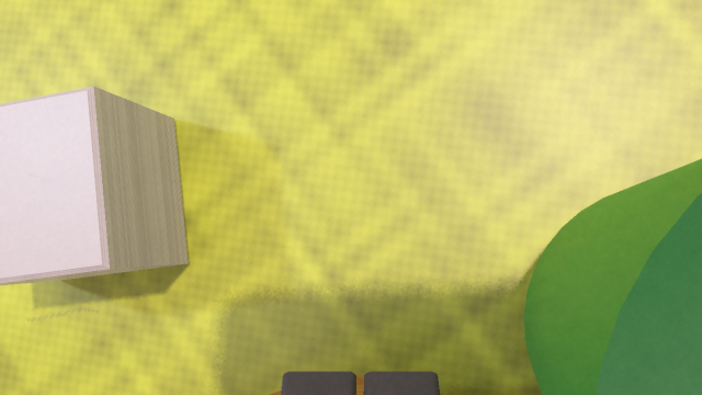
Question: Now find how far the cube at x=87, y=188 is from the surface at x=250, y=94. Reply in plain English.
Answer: The vector from the surface at x=250, y=94 to the cube at x=87, y=188 has a length of 3.9 cm.

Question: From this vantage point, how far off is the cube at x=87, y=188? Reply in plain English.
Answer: In this image, the depth of the cube at x=87, y=188 is roughly 10.4 cm.

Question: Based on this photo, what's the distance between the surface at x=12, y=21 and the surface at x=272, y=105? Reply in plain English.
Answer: Between the surface at x=12, y=21 and the surface at x=272, y=105, the distance is 6.3 cm.

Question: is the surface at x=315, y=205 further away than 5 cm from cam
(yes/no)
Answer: Yes

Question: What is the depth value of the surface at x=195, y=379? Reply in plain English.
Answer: The depth at the surface at x=195, y=379 is 12.9 cm.

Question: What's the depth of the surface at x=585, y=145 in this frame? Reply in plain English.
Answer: From the viewpoint of this photo, the surface at x=585, y=145 is 11.7 cm away.

